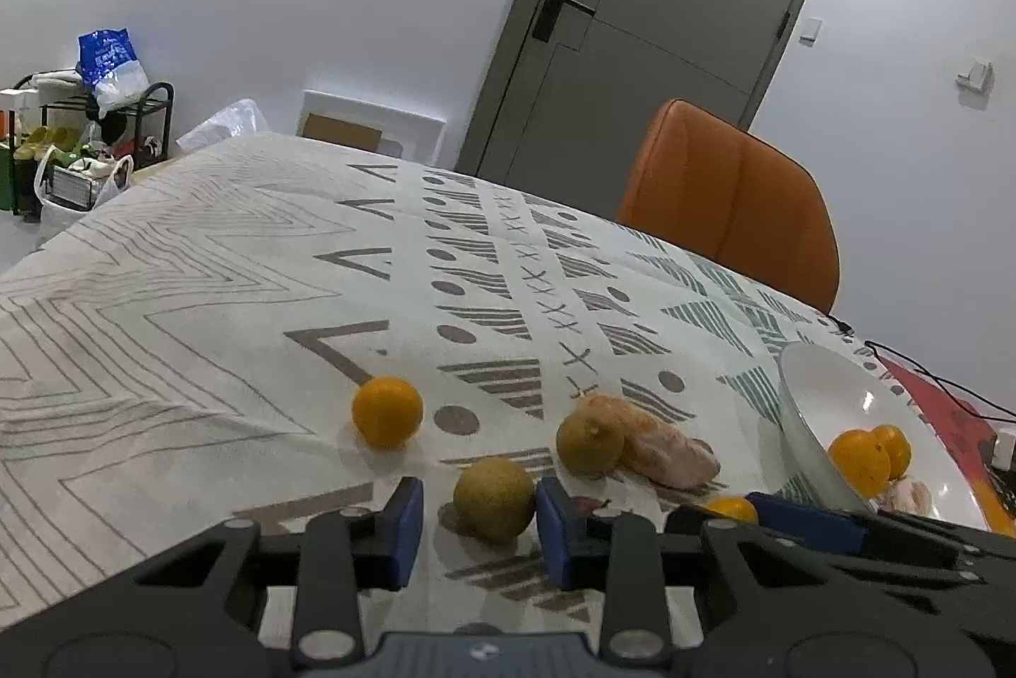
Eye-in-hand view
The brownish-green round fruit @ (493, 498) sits 15.3 centimeters from the camera.
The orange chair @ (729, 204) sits 76.7 centimeters from the camera.
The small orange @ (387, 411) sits 17.9 centimeters from the camera.
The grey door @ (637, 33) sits 136.2 centimeters from the camera.
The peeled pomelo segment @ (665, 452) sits 21.3 centimeters from the camera.
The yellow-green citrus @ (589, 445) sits 19.9 centimeters from the camera.
